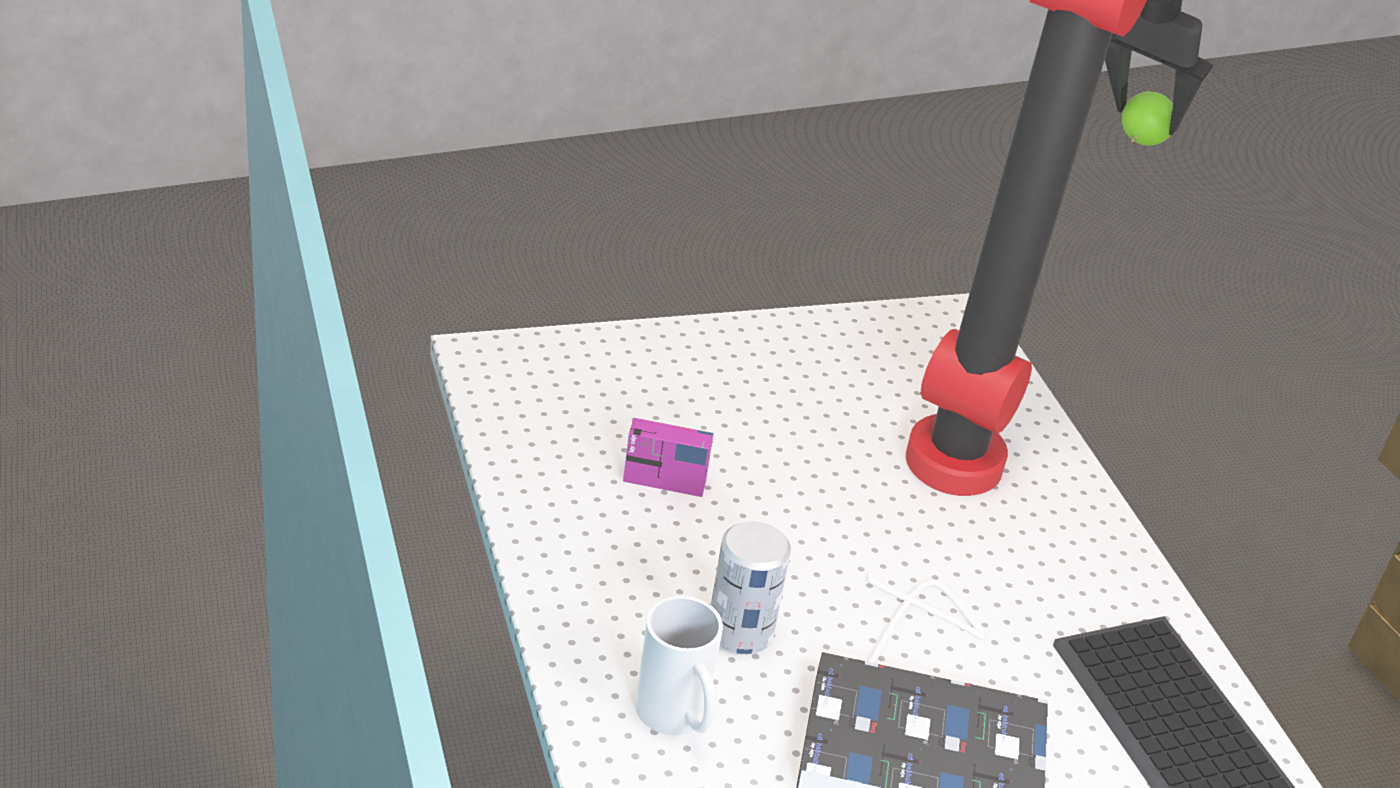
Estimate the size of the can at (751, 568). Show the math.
Real size: about 13.3 cm
Opposite edges: (734, 653), (761, 522)
Apparent size = sqrt((761 - 734)^2 + (653 - 522)^2) = 134 px
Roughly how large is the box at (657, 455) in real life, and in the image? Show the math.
Real size: about 8.6 cm
Opposite edges: (627, 449), (708, 465)
Apparent size = sqrt((708 - 627)^2 + (465 - 449)^2) = 83 px
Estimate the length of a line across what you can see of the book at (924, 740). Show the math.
Real size: about 21.8 cm
Opposite edges: (808, 719), (1045, 762)
Apparent size = sqrt((1045 - 808)^2 + (762 - 719)^2) = 241 px
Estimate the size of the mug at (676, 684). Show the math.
Real size: about 12.8 cm
Opposite edges: (672, 734), (684, 596)
Apparent size = sqrt((684 - 672)^2 + (734 - 596)^2) = 139 px
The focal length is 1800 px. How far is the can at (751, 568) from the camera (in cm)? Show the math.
Distance from the camera = focal length * real size / apparent size = 1800 * 13.3 / 134 = 178.7 cm
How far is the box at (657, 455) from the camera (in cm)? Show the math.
Distance from the camera = focal length * real size / apparent size = 1800 * 8.6 / 83 = 186.5 cm
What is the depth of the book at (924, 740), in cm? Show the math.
Distance from the camera = focal length * real size / apparent size = 1800 * 21.8 / 241 = 162.8 cm
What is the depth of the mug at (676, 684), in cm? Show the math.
Distance from the camera = focal length * real size / apparent size = 1800 * 12.8 / 139 = 165.8 cm
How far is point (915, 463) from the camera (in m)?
1.968
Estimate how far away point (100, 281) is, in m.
3.606
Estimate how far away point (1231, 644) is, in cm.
316.5
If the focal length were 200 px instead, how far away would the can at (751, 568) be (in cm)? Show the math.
Distance from the camera = focal length * real size / apparent size = 200 * 13.3 / 134 = 19.9 cm
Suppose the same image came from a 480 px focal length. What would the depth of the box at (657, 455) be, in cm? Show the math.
Distance from the camera = focal length * real size / apparent size = 480 * 8.6 / 83 = 49.7 cm
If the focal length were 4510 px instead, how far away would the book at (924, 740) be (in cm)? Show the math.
Distance from the camera = focal length * real size / apparent size = 4510 * 21.8 / 241 = 408.0 cm
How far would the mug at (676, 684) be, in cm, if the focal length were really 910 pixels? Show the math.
Distance from the camera = focal length * real size / apparent size = 910 * 12.8 / 139 = 83.8 cm
